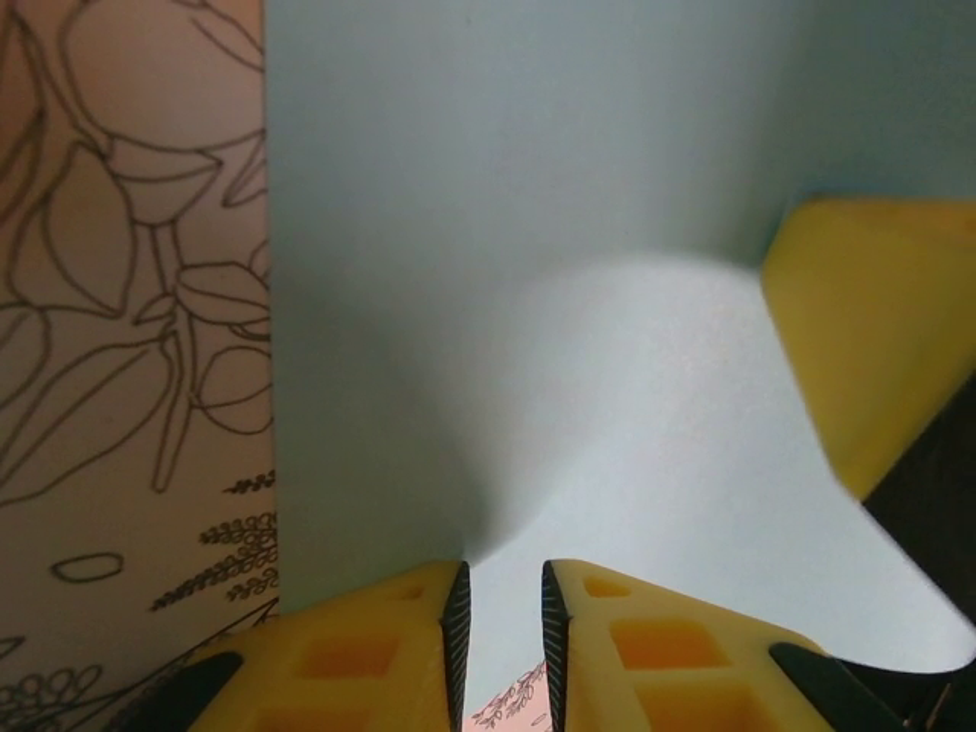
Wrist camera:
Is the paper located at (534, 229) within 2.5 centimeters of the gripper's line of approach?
no

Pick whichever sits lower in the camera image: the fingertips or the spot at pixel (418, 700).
In the camera image, the spot at pixel (418, 700) appears lower than the fingertips.

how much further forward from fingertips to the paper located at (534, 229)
Ignoring sideways offset, the paper located at (534, 229) is ahead of the fingertips along the gripper's pointing direction by 0.006 meters.

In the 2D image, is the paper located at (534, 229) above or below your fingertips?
In the 2D image, the paper located at (534, 229) is above the fingertips.

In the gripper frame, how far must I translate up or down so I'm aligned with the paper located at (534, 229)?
The gripper's vertical error to the paper located at (534, 229), expressed in its own frame, is 0.055 meters up.

